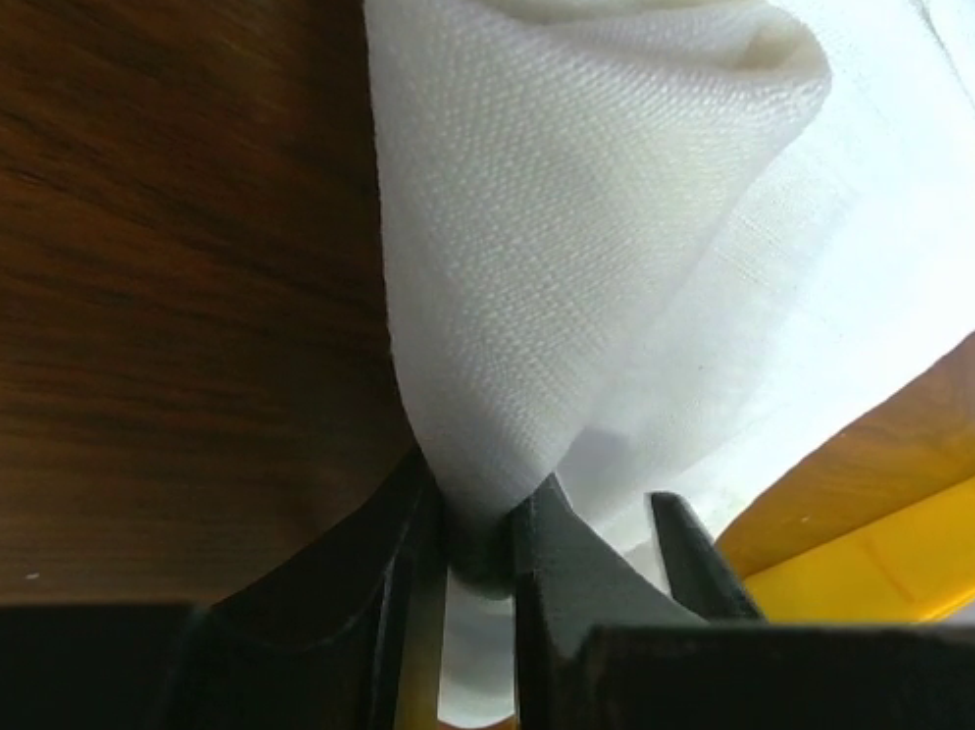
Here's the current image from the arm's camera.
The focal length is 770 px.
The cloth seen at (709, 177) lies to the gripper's right.
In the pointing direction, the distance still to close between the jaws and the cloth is 5 millimetres.
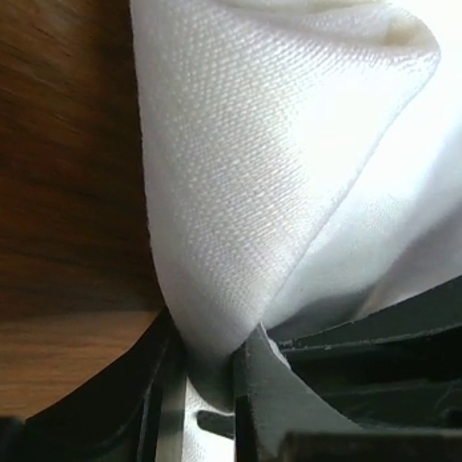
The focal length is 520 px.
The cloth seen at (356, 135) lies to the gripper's right.
